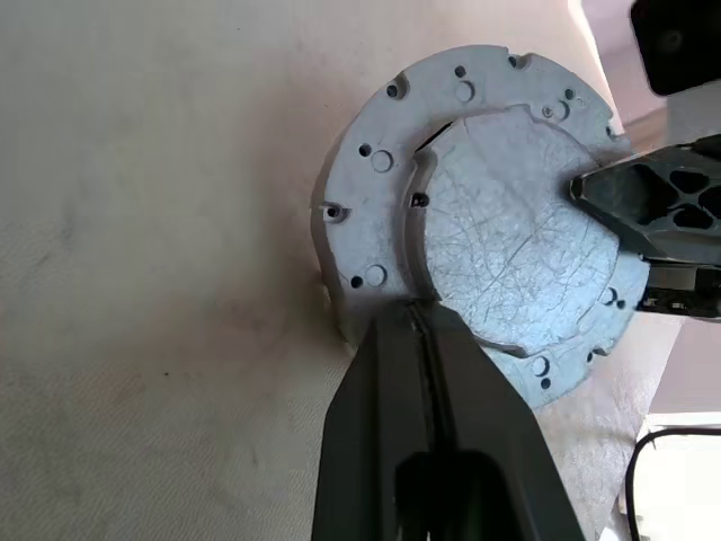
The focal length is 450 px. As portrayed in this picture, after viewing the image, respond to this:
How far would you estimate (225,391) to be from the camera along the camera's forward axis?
0.105 metres

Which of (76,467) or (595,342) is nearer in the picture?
(76,467)

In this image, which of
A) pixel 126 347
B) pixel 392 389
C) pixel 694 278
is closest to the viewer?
pixel 392 389

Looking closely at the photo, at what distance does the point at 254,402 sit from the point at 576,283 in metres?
0.088

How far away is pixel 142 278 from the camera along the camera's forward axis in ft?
0.323

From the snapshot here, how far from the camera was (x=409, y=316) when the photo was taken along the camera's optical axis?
8.4cm

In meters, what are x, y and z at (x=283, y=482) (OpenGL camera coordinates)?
(-0.019, -0.051, -0.109)

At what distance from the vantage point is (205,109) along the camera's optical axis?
0.119 meters

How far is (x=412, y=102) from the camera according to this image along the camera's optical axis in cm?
10.2

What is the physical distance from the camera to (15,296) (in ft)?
0.274

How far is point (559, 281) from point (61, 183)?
0.386ft

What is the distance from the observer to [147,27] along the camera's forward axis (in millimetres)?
113

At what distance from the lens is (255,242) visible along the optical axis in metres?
0.118

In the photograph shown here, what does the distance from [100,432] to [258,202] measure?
2.61 inches

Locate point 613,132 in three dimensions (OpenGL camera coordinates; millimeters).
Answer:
(71, 40, -125)

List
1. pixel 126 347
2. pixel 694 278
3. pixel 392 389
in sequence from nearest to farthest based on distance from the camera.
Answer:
1. pixel 392 389
2. pixel 126 347
3. pixel 694 278

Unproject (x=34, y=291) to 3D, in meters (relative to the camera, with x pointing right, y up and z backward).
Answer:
(-0.065, -0.003, -0.086)

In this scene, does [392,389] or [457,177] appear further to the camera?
[457,177]

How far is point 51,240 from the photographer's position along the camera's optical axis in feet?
0.292

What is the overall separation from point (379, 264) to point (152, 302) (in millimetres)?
51

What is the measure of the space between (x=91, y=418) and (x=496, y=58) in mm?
122

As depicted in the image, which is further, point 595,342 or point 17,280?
point 595,342

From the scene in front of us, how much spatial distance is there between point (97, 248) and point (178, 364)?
0.101 feet
